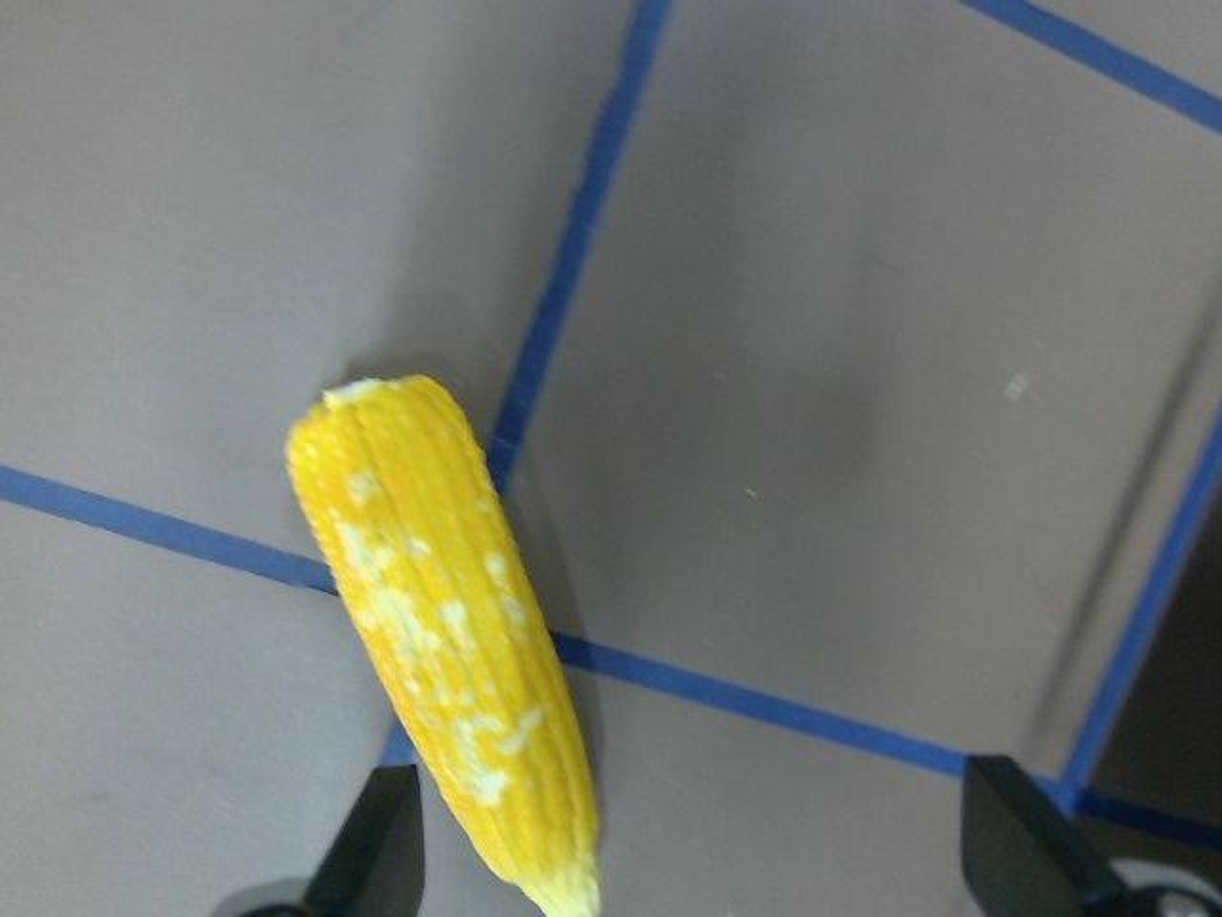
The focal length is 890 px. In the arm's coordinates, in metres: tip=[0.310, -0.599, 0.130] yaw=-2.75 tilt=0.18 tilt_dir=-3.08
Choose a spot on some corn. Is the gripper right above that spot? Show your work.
Corn: at (392, 486)
Spot straight below the gripper: (587, 567)
Error right in the image ~ -0.057 m
Error up in the image ~ 0.041 m
Image right, in the arm's axes = (cos(yaw), sin(yaw)) = (cos(-2.75), sin(-2.75)) = (-0.924, -0.382)
Image up, in the arm's axes = (-sin(yaw), cos(yaw)) = (0.382, -0.924)
Move = error right * image right + error up * image up = -0.057 * (-0.924, -0.382) + 0.041 * (0.382, -0.924) = (0.068, -0.016) m
New position = tip + move = (0.310, -0.599) + (0.068, -0.016) = (0.378, -0.615) m
Distance to move = sqrt(0.068**2 + (-0.016)**2) = 0.070 m
Lined up (within 0.02 m)? 0.070 >= 0.02, so no
